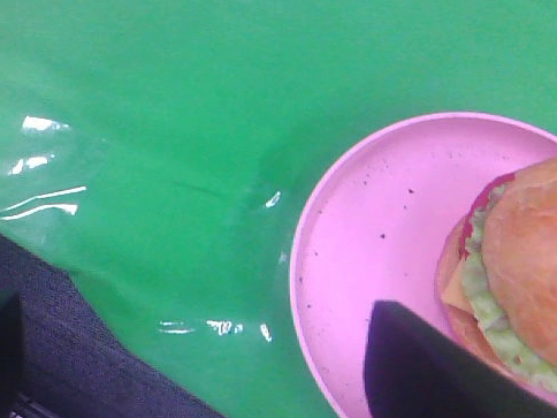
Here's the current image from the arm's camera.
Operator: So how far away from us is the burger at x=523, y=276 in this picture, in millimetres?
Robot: Close to 265 mm.
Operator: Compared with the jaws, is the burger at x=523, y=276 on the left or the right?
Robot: Right for the burger at x=523, y=276.
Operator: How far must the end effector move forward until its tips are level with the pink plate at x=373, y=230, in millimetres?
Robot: Close to 216 mm.
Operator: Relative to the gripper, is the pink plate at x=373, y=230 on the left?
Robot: no
